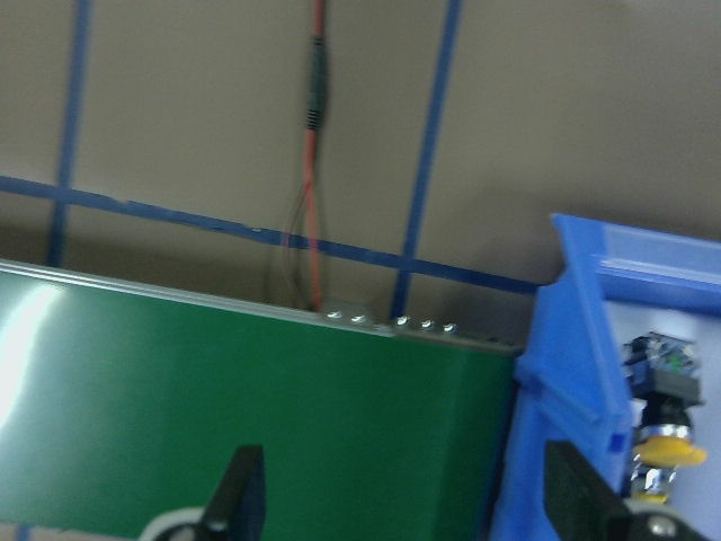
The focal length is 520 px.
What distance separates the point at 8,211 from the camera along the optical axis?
35.0 cm

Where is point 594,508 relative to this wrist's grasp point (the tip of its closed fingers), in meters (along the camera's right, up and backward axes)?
(0.039, 0.005, 0.045)

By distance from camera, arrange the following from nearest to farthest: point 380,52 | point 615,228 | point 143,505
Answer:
point 143,505 < point 615,228 < point 380,52

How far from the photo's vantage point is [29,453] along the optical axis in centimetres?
30.2

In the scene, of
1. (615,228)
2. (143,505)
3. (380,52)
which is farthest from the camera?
(380,52)

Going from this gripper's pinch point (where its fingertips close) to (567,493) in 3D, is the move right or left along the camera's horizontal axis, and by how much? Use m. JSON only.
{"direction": "right", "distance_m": 0.039}

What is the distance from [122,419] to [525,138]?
0.321 m

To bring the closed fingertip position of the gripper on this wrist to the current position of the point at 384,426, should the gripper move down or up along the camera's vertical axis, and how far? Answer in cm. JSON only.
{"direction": "down", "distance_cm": 3.6}

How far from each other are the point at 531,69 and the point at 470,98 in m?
0.048

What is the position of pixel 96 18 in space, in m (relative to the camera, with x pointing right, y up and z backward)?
(-0.173, 0.164, -0.339)

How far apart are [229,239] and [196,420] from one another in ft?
0.405

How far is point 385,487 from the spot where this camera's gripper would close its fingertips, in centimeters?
17.8

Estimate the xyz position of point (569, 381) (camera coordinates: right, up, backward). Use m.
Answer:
(0.116, -0.063, -0.295)

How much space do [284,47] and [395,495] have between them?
0.298 metres

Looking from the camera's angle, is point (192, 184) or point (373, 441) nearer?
point (373, 441)

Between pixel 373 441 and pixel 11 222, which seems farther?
pixel 11 222

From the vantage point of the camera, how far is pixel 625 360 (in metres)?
0.358

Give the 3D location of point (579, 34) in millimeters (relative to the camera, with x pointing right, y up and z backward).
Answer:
(152, 166, -366)

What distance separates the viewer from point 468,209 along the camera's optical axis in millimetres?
375

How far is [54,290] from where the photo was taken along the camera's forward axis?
0.291 metres

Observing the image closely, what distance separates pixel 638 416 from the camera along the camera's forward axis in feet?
1.121

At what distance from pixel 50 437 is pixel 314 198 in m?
0.218

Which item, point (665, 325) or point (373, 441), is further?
point (665, 325)

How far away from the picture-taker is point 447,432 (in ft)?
1.045

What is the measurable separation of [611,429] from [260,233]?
0.245m

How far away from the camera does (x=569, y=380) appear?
11.64 inches

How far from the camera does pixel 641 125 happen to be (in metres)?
0.378
